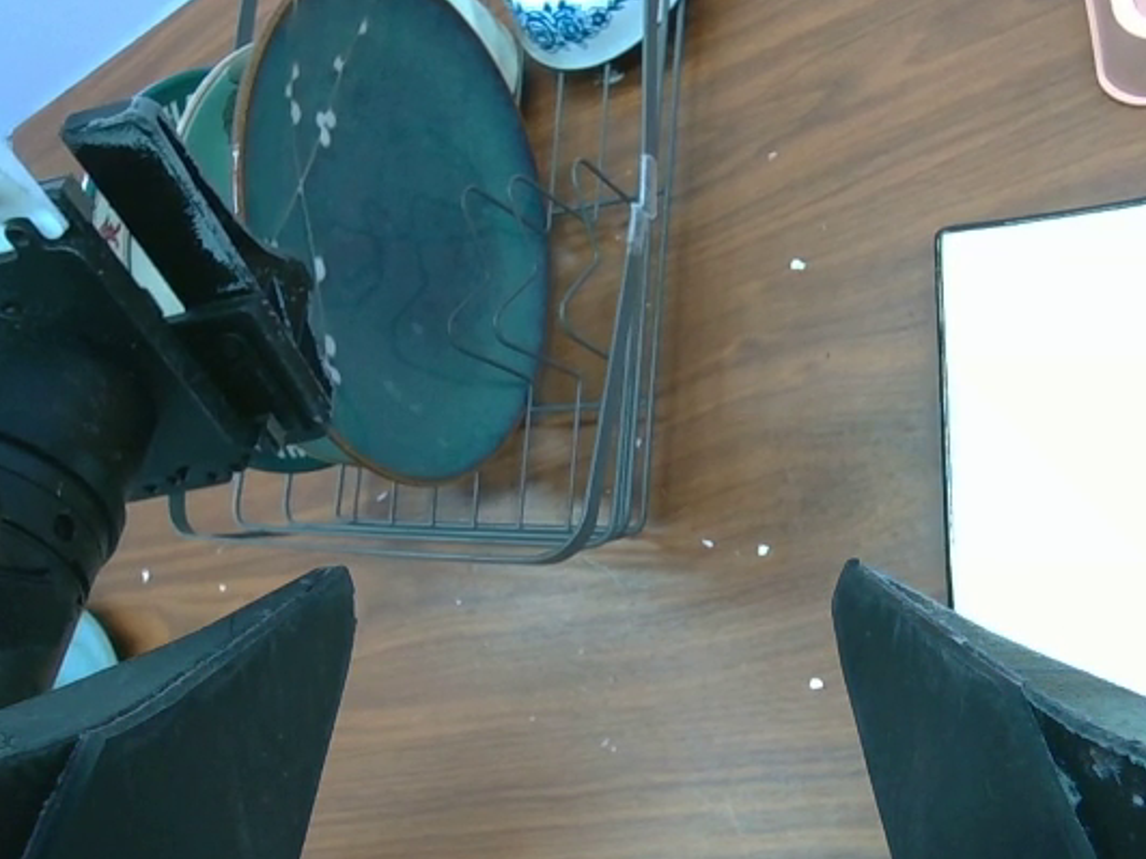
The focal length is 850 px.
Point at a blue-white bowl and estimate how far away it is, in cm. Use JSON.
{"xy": [574, 7], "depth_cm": 42.3}
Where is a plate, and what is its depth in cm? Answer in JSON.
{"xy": [378, 117], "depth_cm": 37.1}
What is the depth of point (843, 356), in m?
0.391
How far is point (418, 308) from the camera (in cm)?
39.9
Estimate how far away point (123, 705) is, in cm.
8.6
